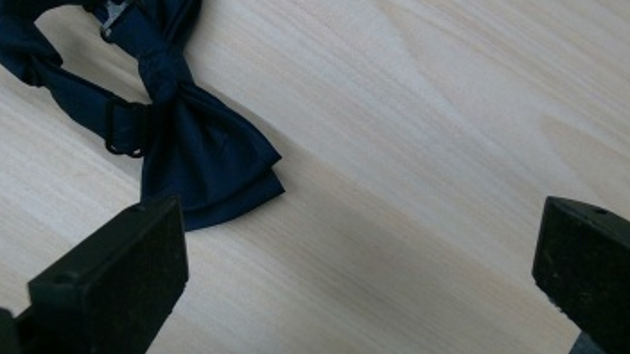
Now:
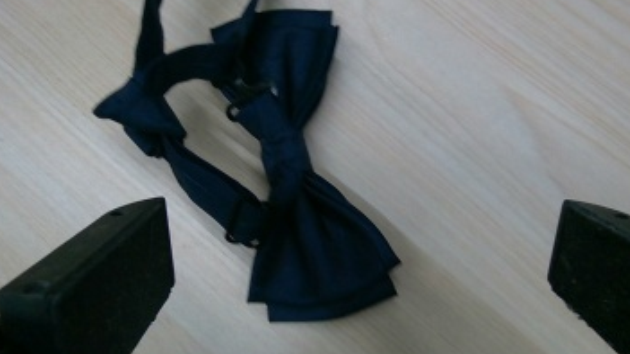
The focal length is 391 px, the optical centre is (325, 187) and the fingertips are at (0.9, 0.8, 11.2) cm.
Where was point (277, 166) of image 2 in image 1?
[152, 77]
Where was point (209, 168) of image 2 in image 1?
[81, 81]
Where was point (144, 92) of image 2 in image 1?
[3, 11]
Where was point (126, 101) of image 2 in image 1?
out of view
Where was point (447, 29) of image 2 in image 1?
out of view
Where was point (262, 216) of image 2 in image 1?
[137, 119]
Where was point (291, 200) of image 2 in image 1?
[171, 110]
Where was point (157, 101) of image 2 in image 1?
[20, 21]
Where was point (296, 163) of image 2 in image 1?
[171, 73]
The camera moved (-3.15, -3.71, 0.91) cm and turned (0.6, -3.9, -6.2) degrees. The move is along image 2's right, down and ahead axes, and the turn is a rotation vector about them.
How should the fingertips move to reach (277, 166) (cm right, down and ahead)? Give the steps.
Match in image 1: (152, 77)
Lens distortion: small
With the camera's turn undone = (152, 77) rotated by (-0.6, 3.9, 6.2) degrees = (196, 68)
Parallax in y = 68 - 166 = -98 px
Pixels from centre = 68 - 187 = -119 px
Depth = (focal length * move down - pixels from centre * move ahead) / parallax = (391 * (-3.71) - (-119) * 0.91) / (-98) = (-1450.61 - (-108.29)) / (-98) = -1342.32 / (-98) = 13.7 cm
Right of the camera = (x - centre x) * depth / focal length = (277 - 325) * 13.7 / 391 = -1.7 cm
Down from the camera = (y - centre y) * depth / focal length = (166 - 187) * 13.7 / 391 = -0.7 cm
Offset = (right, down, depth) - fingertips = (-1.7, -0.7, 13.7) - (0.9, 0.8, 11.2) = (-2.6, -1.5, 2.5) cm
Would closing now pinch that exact spot? no
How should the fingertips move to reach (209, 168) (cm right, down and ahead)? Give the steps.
Match in image 1: (81, 81)
Lens distortion: small
With the camera's turn undone = (81, 81) rotated by (-0.6, 3.9, 6.2) degrees = (129, 66)
Parallax in y = 66 - 168 = -102 px
Pixels from centre = 66 - 187 = -121 px
Depth = (focal length * move down - pixels from centre * move ahead) / parallax = (391 * (-3.71) - (-121) * 0.91) / (-102) = (-1450.61 - (-110.11)) / (-102) = -1340.5 / (-102) = 13.1 cm
Right of the camera = (x - centre x) * depth / focal length = (209 - 325) * 13.1 / 391 = -3.9 cm
Down from the camera = (y - centre y) * depth / focal length = (168 - 187) * 13.1 / 391 = -0.6 cm
Offset = (right, down, depth) - fingertips = (-3.9, -0.6, 13.1) - (0.9, 0.8, 11.2) = (-4.8, -1.4, 1.9) cm
Would closing now pinch that exact spot? no
